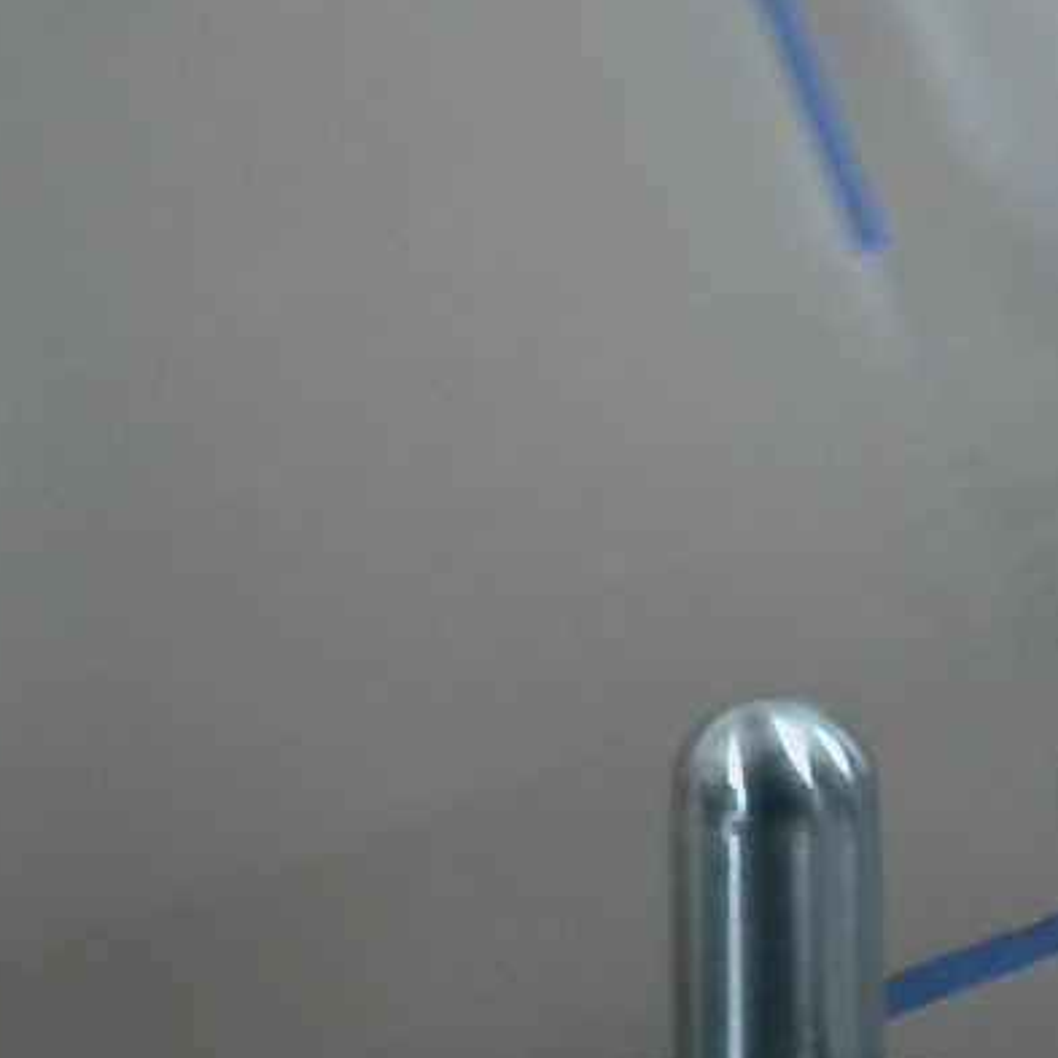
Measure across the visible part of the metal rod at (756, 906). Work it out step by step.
Physical span ≈ 2.3 cm
Opposite edges: (677, 907), (879, 905)
Span in pixels = sqrt((879 - 677)^2 + (907 - 905)^2) = 202 px
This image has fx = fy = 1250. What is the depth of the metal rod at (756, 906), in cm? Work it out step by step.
Depth = focal length * physical span / span in pixels = 1250 * 2.3 / 202 = 14.2 cm
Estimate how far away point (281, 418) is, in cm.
38.3
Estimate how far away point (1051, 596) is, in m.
0.384
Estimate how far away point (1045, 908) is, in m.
0.348
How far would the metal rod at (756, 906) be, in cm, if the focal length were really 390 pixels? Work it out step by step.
Depth = focal length * physical span / span in pixels = 390 * 2.3 / 202 = 4.4 cm
